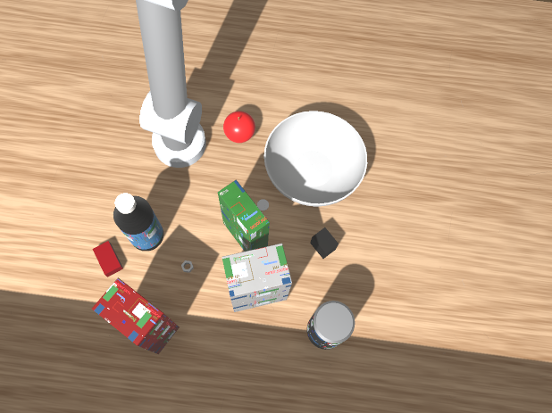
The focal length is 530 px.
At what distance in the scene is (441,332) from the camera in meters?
0.956

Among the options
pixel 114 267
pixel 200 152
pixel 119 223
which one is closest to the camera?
pixel 119 223

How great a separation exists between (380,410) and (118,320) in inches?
18.29

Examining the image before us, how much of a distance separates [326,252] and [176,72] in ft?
1.333

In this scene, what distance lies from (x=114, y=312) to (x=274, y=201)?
0.381 metres

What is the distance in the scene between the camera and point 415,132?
42.88 inches

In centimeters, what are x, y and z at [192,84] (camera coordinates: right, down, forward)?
(-17.7, -26.0, 110.9)

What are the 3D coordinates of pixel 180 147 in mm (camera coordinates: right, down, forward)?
(-182, -113, 1007)

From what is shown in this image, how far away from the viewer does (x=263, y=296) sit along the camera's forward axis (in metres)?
0.872

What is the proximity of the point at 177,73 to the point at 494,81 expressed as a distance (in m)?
0.709

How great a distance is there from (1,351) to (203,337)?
0.345m

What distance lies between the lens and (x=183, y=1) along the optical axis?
702 millimetres

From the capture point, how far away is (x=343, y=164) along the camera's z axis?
3.437ft

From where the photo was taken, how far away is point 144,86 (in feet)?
3.618

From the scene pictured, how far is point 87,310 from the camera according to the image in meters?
0.947

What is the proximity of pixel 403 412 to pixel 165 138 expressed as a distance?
64.0 centimetres

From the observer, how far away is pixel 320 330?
2.721ft

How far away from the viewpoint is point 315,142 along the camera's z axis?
106.5 centimetres

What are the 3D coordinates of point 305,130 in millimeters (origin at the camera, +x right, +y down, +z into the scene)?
(60, -153, 1057)

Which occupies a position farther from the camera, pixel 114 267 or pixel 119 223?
pixel 114 267

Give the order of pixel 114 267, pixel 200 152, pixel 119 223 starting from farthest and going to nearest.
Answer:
pixel 200 152 > pixel 114 267 > pixel 119 223
